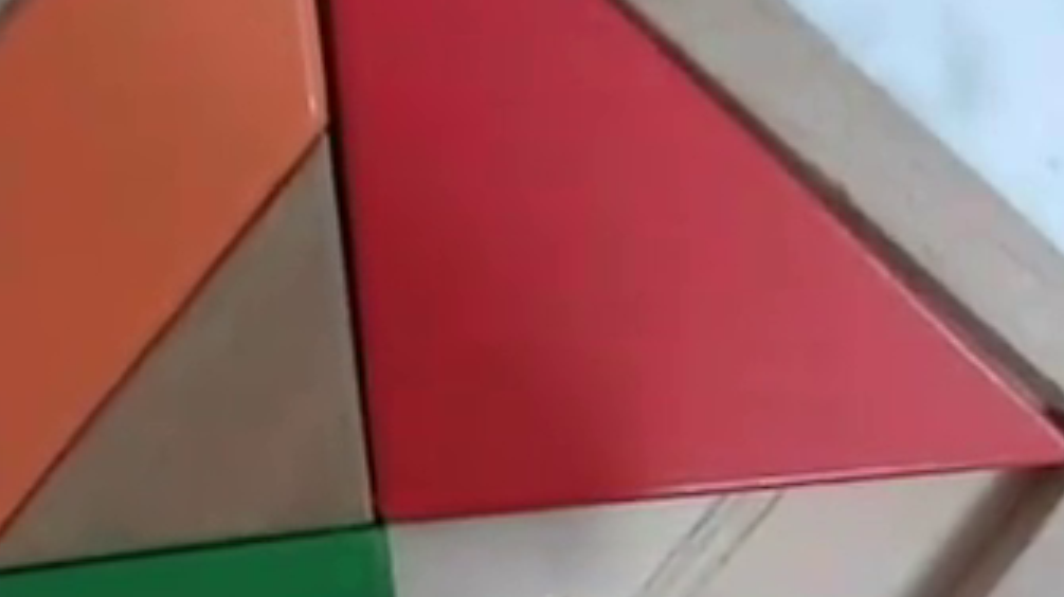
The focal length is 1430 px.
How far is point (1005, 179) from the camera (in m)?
0.148
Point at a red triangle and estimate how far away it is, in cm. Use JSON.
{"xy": [617, 309], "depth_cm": 13.3}
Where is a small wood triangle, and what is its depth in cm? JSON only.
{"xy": [230, 436], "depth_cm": 12.7}
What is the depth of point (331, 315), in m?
0.128
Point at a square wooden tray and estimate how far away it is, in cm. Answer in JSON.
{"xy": [922, 595], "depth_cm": 14.9}
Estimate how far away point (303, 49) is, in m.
0.125
